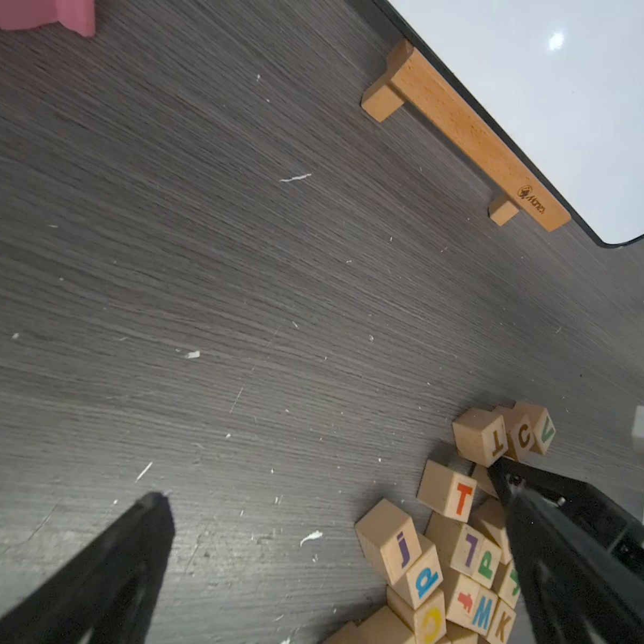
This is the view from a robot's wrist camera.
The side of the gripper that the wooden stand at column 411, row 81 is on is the right.
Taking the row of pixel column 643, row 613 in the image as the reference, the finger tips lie above it.
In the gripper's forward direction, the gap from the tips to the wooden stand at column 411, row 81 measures 18.3 cm.
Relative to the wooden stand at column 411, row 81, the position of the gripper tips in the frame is lower.
